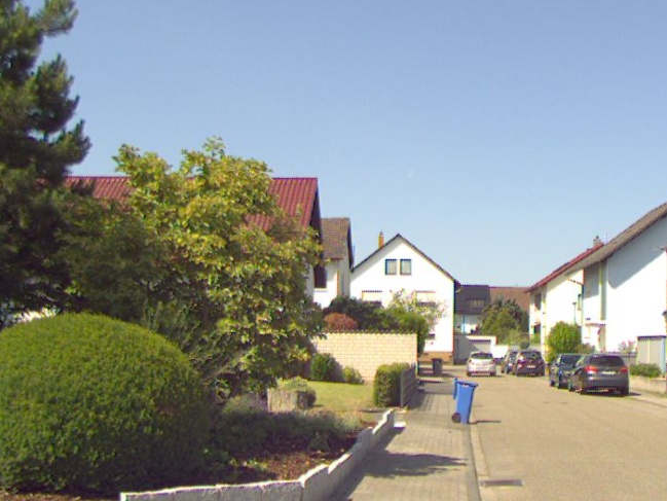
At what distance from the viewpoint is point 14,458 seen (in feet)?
26.6

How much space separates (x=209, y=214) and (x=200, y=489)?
466 cm

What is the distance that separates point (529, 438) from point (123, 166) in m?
8.02

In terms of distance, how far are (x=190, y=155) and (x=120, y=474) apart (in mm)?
4855

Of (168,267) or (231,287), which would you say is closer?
(231,287)

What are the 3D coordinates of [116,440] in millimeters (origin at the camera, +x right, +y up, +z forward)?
(-1795, -1518, 8307)

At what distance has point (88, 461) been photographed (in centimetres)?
821

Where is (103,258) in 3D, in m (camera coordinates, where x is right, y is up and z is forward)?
(-2.64, -0.11, 11.67)

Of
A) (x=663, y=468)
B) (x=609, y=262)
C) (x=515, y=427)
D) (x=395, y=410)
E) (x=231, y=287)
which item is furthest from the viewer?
(x=609, y=262)

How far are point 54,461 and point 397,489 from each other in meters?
3.87

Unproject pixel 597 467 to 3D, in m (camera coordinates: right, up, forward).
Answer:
(3.44, -2.72, 12.94)

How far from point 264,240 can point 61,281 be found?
3.35 m

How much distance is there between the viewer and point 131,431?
8361 mm

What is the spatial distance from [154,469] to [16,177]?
16.0 feet

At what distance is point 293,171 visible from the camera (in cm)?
4416

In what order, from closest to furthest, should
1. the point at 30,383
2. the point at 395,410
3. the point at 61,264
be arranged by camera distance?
the point at 30,383 → the point at 61,264 → the point at 395,410

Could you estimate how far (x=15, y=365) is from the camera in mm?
8276

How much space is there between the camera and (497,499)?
33.8ft

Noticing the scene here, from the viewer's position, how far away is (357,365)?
35253 mm

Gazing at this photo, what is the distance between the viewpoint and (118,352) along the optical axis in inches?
339

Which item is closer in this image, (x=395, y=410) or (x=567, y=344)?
(x=395, y=410)

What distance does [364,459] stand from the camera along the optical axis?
13057 mm

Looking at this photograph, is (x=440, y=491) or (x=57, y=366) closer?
(x=57, y=366)
